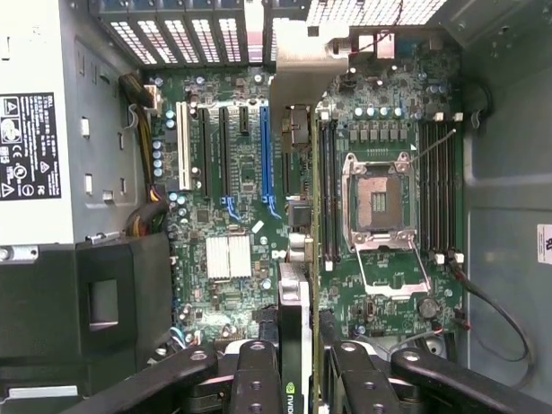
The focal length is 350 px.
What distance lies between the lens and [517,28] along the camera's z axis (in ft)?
0.911

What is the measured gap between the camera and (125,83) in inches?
11.41

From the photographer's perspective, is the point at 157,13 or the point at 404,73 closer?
the point at 157,13

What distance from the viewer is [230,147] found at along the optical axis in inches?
14.22

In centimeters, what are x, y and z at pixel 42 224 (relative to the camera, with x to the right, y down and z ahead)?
(-14.3, 1.1, 21.5)

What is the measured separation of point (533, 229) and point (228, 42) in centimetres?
29.5

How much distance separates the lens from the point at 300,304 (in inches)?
5.09

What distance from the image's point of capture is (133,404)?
7.7 centimetres

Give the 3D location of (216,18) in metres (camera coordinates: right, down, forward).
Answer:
(-0.044, -0.140, 0.264)

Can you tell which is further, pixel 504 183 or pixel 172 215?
pixel 172 215

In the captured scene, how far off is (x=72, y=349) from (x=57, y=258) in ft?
0.192

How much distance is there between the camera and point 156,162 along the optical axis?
352mm

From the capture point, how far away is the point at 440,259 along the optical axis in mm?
355

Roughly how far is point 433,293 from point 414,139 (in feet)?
0.538

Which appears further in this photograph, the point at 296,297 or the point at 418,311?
the point at 418,311

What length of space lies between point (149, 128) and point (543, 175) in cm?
34.4

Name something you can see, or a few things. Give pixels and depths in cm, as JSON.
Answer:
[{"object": "gpu", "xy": [294, 290], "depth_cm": 13.6}, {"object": "open CPU socket", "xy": [380, 206], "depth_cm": 36.7}]

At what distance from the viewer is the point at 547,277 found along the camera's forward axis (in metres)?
0.265
